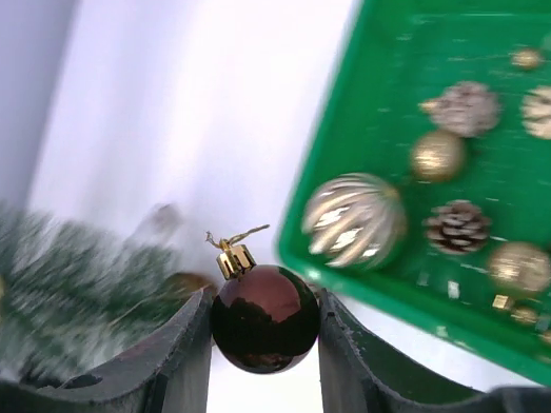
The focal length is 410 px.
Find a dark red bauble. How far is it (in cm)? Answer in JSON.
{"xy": [263, 310], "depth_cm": 12.6}
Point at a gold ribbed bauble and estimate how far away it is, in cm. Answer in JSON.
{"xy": [518, 267], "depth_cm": 25.5}
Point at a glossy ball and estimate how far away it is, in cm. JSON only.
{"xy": [439, 152], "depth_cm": 28.7}
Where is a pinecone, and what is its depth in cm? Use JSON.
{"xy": [458, 231], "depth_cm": 27.4}
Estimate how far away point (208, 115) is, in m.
0.477
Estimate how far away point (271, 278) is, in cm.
13.3
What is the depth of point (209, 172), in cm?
46.5
